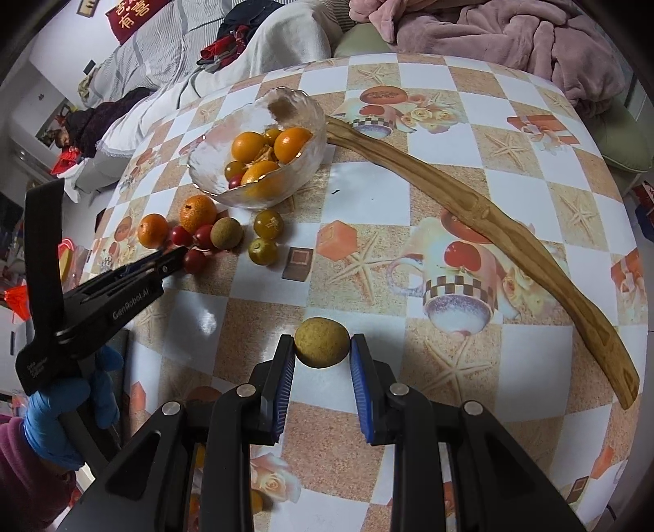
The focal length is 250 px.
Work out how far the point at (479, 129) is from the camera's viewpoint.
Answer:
about 0.173 meters
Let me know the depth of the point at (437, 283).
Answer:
about 0.148 meters
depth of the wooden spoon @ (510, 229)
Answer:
about 0.134 meters
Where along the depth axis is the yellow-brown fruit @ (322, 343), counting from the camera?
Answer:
about 0.106 meters
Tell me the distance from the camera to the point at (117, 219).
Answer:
about 0.302 meters
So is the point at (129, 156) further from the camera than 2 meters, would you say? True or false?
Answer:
false
